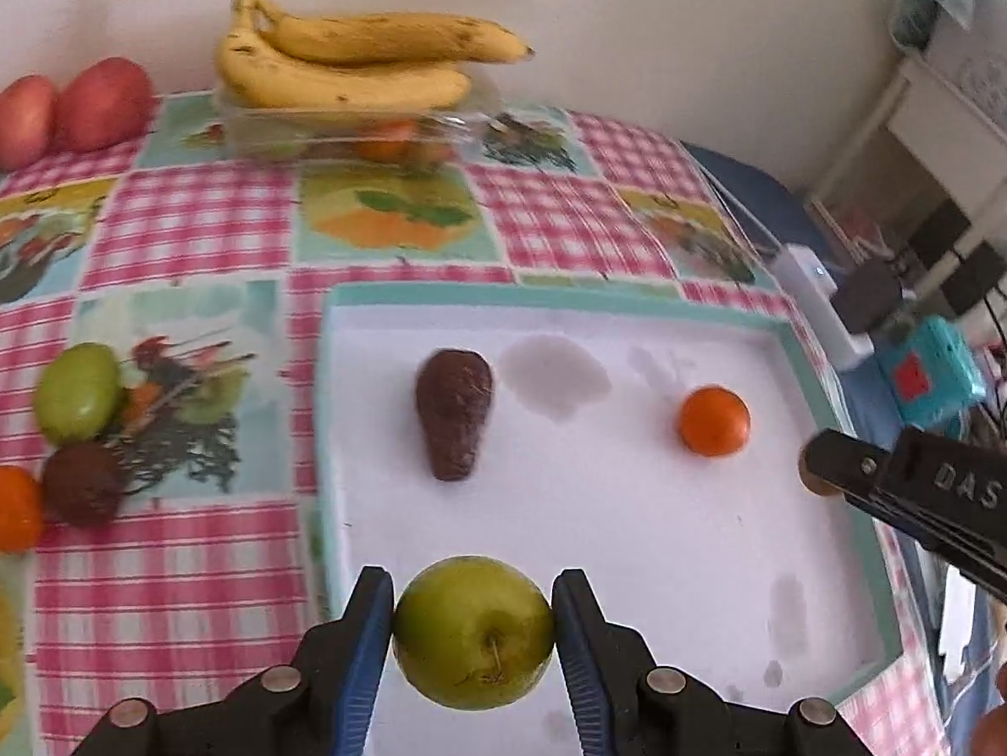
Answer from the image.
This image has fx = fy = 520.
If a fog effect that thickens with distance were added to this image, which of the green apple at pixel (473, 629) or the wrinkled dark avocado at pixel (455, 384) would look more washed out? The wrinkled dark avocado.
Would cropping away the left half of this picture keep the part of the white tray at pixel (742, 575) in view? Yes.
